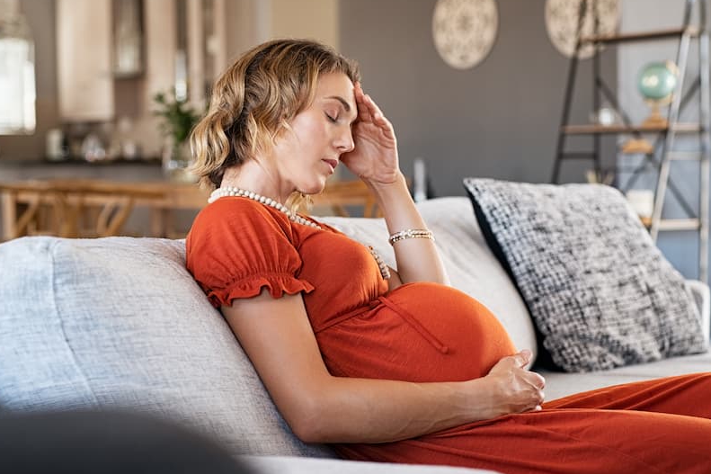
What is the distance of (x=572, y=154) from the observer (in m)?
5.98

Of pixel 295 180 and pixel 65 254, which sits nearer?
pixel 65 254

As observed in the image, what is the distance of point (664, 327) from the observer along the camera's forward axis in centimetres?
264

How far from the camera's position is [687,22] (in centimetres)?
519

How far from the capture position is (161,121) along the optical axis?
32.1 feet

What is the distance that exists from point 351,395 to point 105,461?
101cm

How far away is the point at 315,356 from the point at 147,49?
8705 millimetres

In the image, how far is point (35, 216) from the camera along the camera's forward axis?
6336 mm

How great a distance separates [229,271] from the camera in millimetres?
1421

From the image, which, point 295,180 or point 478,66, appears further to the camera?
point 478,66

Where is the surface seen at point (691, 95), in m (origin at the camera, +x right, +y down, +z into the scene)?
(1.79, -0.75, 5.38)

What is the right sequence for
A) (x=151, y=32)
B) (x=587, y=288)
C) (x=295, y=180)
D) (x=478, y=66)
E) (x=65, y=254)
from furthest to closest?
(x=151, y=32) → (x=478, y=66) → (x=587, y=288) → (x=295, y=180) → (x=65, y=254)

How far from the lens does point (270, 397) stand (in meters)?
1.40

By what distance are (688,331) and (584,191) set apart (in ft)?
1.55

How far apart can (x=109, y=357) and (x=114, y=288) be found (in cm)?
10

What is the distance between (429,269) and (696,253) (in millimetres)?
3902

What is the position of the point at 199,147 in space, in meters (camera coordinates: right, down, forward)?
(-0.26, -0.15, 1.72)

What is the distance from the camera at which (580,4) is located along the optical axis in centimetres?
608

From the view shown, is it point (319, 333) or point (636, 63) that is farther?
point (636, 63)

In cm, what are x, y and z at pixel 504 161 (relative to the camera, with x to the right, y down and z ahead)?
(100, -50, 678)

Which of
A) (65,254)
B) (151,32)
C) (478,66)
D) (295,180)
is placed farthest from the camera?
(151,32)

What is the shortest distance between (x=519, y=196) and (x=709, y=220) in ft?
10.3

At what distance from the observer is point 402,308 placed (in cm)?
153
